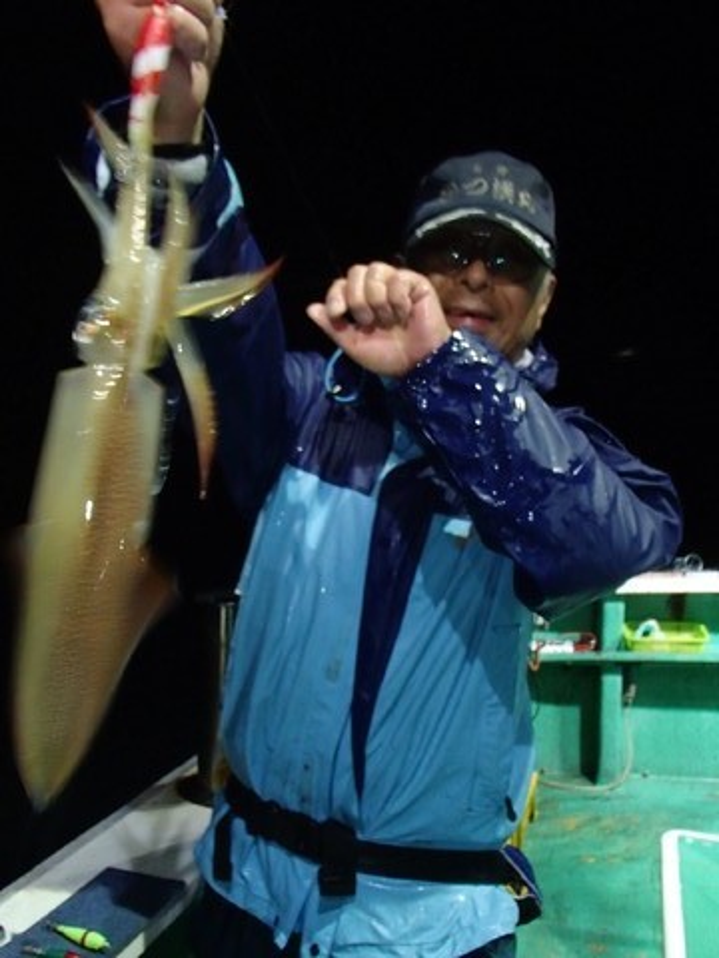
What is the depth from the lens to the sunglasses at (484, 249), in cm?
97.8
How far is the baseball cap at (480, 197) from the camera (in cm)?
96.1
